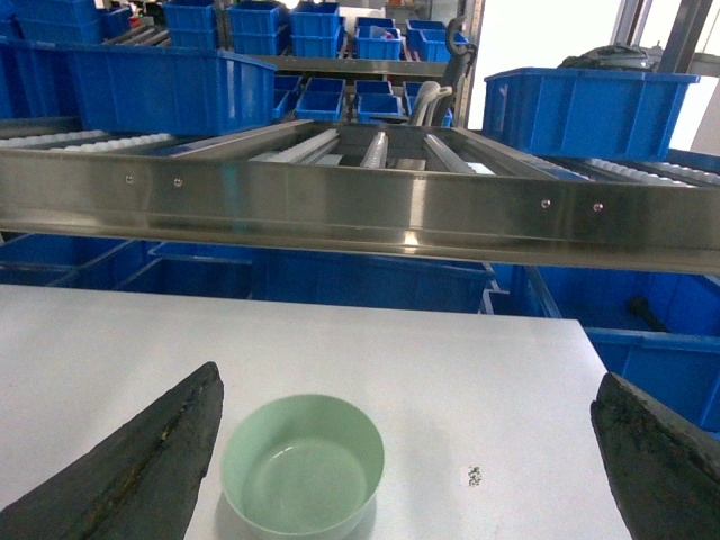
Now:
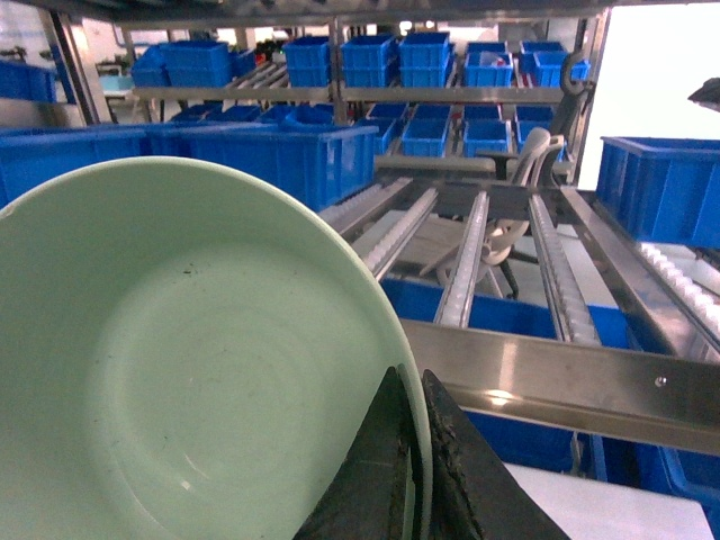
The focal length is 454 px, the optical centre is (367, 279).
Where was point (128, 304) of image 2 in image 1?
out of view
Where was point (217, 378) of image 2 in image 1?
out of view
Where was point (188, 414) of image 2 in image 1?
out of view
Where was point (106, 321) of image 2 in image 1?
out of view
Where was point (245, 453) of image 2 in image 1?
out of view
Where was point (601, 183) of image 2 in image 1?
[486, 123]
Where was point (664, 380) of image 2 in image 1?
[548, 202]
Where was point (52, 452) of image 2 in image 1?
out of view
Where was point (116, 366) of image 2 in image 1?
out of view
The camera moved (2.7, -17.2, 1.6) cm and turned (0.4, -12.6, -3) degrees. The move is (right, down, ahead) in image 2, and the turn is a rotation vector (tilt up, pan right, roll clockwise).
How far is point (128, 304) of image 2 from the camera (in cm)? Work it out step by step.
Match in image 1: out of view, so can't triangulate
Depth ≈ 13.2 cm
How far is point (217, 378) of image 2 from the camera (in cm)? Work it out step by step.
Match in image 1: out of view, so can't triangulate
Depth ≈ 12.7 cm
